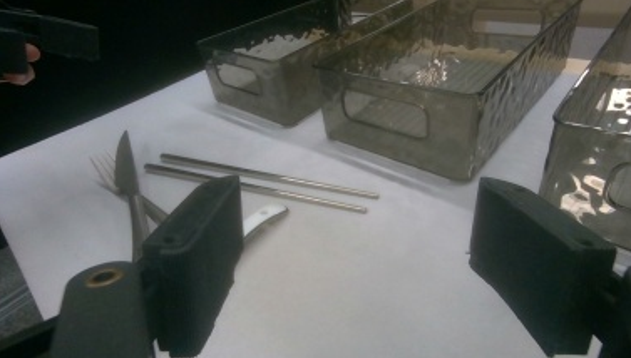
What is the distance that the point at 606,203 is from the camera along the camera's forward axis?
20.1 centimetres

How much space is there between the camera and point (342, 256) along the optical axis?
24.7cm

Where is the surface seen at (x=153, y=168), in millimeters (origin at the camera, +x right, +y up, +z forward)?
(-166, 11, 376)

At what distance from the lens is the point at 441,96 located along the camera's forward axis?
24.9 cm

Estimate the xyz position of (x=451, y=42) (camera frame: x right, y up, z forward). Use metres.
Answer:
(0.182, 0.183, 0.480)

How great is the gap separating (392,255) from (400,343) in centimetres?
6.0

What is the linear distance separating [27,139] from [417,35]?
3.447ft

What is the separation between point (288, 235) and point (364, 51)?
0.212 meters

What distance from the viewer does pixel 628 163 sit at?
180 millimetres

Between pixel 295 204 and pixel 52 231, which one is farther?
pixel 52 231

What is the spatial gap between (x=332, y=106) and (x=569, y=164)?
0.195 m

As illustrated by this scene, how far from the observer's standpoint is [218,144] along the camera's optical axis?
0.397 meters

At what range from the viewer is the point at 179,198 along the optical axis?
0.332 m

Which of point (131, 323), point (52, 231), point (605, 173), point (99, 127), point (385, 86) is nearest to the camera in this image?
point (131, 323)

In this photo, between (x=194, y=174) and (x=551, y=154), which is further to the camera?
(x=194, y=174)

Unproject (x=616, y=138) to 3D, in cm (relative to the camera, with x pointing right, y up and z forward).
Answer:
(15.3, 2.1, 18.0)

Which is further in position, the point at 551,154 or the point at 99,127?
the point at 99,127

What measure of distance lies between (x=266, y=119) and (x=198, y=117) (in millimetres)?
97

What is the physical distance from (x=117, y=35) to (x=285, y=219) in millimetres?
911

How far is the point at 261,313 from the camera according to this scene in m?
0.223

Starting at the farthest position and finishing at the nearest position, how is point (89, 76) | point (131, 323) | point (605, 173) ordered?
point (89, 76)
point (605, 173)
point (131, 323)

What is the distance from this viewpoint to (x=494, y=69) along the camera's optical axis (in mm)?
429

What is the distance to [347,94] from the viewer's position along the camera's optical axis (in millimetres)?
318
